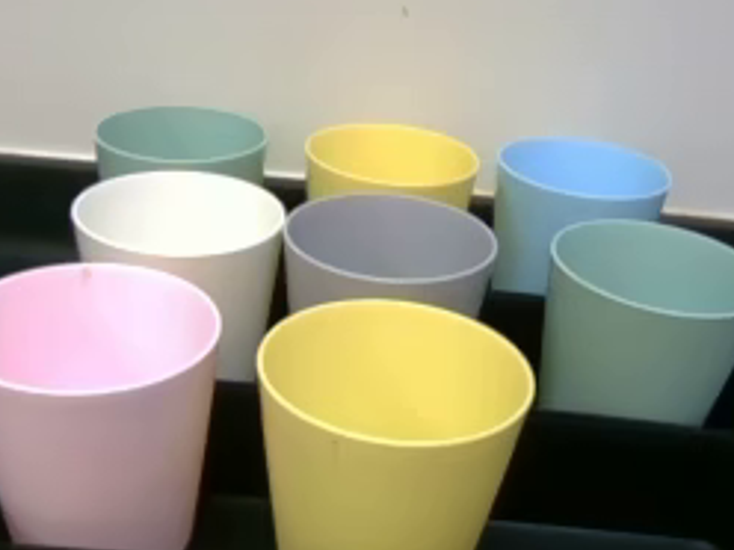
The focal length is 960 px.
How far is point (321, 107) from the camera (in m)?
0.473
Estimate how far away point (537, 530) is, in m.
0.345
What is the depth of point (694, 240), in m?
0.359
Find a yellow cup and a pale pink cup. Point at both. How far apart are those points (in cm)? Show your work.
Yellow cup: pixel (395, 379), depth ~ 29.4 cm
Pale pink cup: pixel (78, 338), depth ~ 29.7 cm
Difference in the image plane ~ 9.9 cm
Depth difference = 29.7 - 29.4 = 0.3 cm
Total distance = sqrt(difference in the image plane**2 + depth difference**2) = sqrt(9.9**2 + 0.3**2) = 9.9 cm
